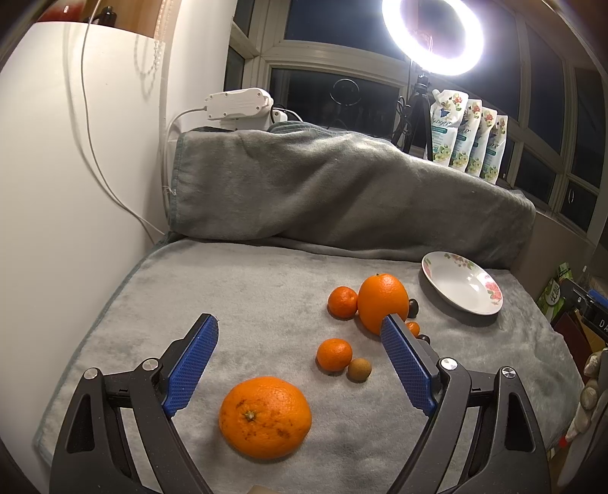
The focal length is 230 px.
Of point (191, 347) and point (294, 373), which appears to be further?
point (294, 373)

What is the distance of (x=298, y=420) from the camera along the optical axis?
0.137 m

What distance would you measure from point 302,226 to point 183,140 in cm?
26.6

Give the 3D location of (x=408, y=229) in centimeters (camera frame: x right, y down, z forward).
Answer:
(20.3, -4.3, 40.1)

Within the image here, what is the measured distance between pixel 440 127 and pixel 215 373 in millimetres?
689

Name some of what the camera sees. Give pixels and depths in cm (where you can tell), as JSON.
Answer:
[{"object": "grey blanket", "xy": [247, 288], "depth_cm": 31.8}, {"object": "brown longan", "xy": [359, 369], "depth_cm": 20.5}, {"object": "small mandarin", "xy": [334, 354], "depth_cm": 21.4}, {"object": "big orange", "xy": [265, 416], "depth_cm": 13.3}, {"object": "white wall", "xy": [76, 171]}, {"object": "flowered white plate", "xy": [461, 283], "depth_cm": 36.5}]

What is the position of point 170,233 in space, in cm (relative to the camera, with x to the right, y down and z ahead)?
(-23.7, -3.5, 38.1)

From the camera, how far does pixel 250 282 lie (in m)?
0.329

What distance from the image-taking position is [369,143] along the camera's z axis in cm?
35.2

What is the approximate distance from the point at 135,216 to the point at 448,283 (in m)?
0.561

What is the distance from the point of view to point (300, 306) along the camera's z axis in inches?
11.84

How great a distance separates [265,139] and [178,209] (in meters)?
0.182

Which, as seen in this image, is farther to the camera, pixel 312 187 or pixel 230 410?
pixel 312 187

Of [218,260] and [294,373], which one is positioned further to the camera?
[218,260]

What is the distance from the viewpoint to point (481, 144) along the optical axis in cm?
44.5

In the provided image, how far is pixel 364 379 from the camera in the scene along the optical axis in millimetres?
210

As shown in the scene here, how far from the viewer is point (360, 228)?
404mm

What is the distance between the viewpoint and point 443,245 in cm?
42.2
